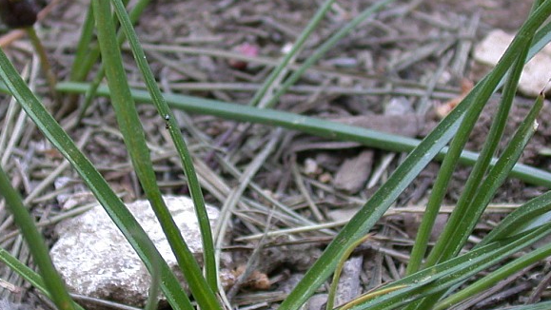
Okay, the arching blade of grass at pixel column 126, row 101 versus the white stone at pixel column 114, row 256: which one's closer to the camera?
The arching blade of grass

